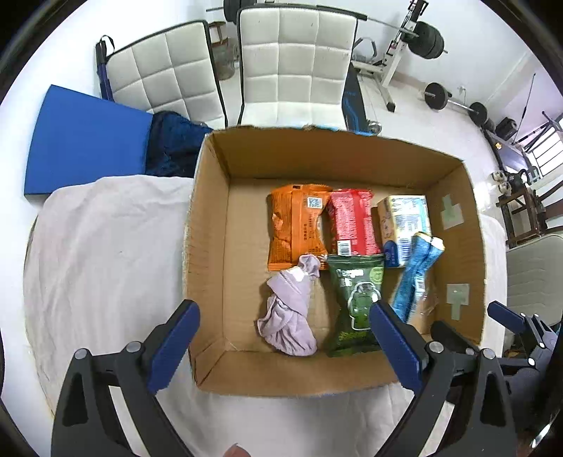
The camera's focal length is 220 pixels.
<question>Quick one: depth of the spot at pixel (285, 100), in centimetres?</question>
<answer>82 centimetres.</answer>
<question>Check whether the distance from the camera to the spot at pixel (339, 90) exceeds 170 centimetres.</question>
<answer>No.</answer>
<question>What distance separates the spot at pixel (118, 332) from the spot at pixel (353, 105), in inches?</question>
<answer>61 inches.</answer>
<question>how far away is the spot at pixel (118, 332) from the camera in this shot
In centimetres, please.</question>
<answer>27 centimetres.</answer>
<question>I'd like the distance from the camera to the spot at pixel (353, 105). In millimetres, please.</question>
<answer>1167 millimetres.</answer>
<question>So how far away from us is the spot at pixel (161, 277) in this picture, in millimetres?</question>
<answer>306 millimetres.</answer>
